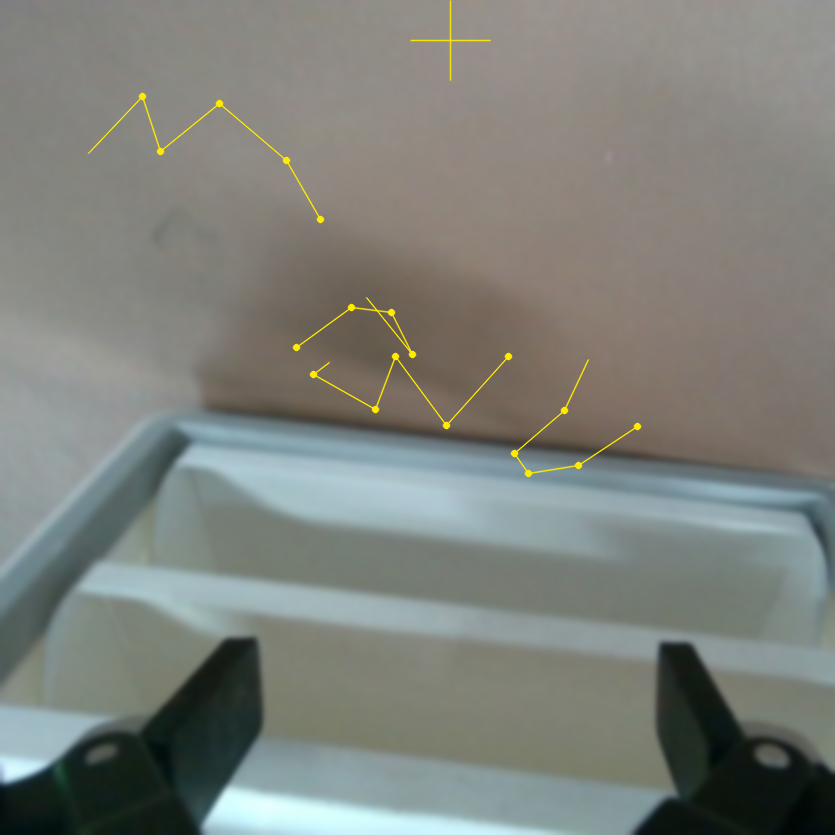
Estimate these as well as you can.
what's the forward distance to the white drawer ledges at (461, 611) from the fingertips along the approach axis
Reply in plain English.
That'd be 4.6 centimetres.
